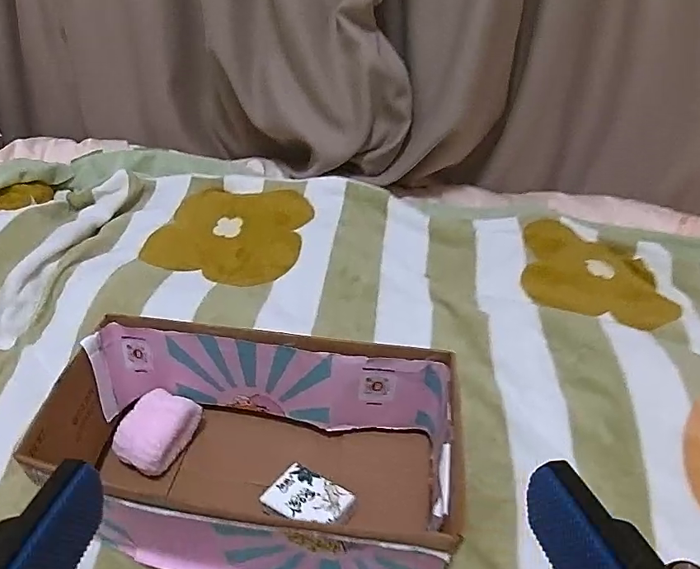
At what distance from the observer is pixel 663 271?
0.643 metres

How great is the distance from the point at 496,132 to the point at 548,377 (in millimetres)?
532

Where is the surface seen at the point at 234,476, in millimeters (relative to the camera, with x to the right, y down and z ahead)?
(-97, 163, 401)

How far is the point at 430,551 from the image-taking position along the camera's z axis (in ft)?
0.857

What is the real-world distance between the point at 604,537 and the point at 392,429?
37.2 centimetres

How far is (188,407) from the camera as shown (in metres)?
0.418

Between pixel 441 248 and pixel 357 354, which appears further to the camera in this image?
pixel 441 248

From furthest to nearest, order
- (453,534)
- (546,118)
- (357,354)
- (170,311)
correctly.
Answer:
1. (546,118)
2. (170,311)
3. (357,354)
4. (453,534)

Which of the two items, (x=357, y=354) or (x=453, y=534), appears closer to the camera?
(x=453, y=534)

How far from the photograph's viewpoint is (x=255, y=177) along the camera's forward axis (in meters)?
0.845

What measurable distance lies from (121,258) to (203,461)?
0.362 m

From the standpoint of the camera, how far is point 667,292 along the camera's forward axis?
0.603 m

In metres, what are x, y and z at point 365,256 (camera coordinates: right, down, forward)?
(0.021, -0.037, 0.675)

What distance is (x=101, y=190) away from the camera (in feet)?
2.462

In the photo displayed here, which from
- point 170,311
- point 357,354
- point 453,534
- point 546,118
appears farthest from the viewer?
point 546,118

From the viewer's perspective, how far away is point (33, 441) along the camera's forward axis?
299 mm

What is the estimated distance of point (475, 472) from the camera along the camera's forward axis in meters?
0.413

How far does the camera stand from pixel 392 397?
42.3cm

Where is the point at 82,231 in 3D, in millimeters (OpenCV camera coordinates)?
(-392, -86, 671)

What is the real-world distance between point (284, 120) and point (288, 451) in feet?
2.255

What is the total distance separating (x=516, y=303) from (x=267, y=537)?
0.424 meters

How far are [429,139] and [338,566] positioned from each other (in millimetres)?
737
